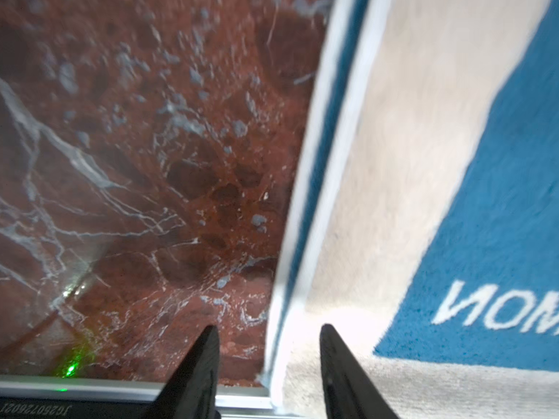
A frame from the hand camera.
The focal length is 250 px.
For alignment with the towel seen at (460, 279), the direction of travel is right.
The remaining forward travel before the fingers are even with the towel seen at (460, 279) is 2.3 centimeters.
